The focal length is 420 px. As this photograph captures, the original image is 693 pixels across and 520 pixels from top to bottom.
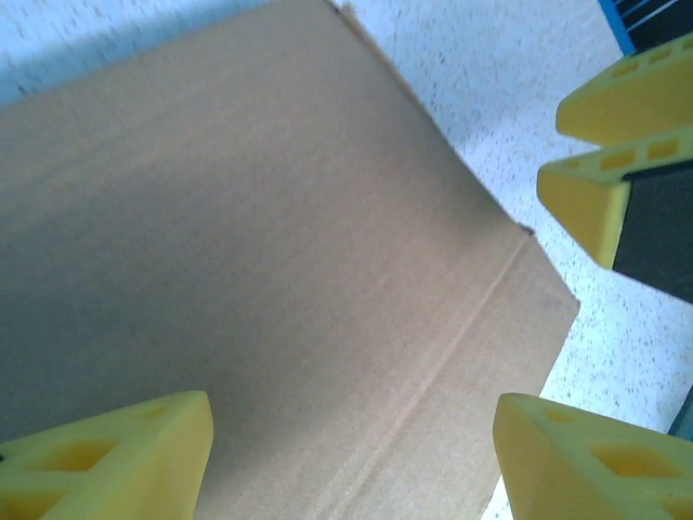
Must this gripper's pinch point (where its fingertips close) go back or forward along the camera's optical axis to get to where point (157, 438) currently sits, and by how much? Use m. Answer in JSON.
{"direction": "back", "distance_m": 0.022}

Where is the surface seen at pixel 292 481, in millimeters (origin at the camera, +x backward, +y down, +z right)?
(-127, 67, -16)

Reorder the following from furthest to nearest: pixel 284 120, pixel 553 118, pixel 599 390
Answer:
1. pixel 553 118
2. pixel 599 390
3. pixel 284 120

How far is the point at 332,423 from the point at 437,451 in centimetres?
4.3

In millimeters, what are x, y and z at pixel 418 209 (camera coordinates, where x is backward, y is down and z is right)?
(-180, -21, 31)

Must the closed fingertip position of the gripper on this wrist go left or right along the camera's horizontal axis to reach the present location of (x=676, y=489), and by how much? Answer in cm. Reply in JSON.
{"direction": "right", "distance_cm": 4.4}

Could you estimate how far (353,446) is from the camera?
0.452 ft

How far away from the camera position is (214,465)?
0.12 m

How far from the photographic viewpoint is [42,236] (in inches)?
4.66

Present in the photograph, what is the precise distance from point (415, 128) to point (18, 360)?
17.0 centimetres

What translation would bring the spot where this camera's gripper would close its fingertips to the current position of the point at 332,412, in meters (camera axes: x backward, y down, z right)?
(-0.045, 0.016, -0.006)

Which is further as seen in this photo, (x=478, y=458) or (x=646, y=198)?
(x=478, y=458)

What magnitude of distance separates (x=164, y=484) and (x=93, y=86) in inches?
4.87

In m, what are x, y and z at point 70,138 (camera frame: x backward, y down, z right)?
(-0.128, -0.037, -0.084)

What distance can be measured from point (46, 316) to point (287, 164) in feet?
0.30

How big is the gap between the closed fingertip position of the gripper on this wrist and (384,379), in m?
0.06

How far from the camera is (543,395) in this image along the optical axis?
11.21 inches

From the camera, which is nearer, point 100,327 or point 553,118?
point 100,327

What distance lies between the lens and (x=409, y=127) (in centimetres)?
19.3

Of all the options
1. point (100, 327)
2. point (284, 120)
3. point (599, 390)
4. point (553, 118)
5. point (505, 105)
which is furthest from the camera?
point (553, 118)

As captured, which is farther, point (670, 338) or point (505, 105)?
point (670, 338)

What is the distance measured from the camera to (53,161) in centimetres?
12.4

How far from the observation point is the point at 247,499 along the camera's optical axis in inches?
4.77

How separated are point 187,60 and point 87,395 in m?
0.12

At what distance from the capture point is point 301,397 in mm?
135

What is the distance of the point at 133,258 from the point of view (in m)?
0.13

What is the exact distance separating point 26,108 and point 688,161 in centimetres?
18.9
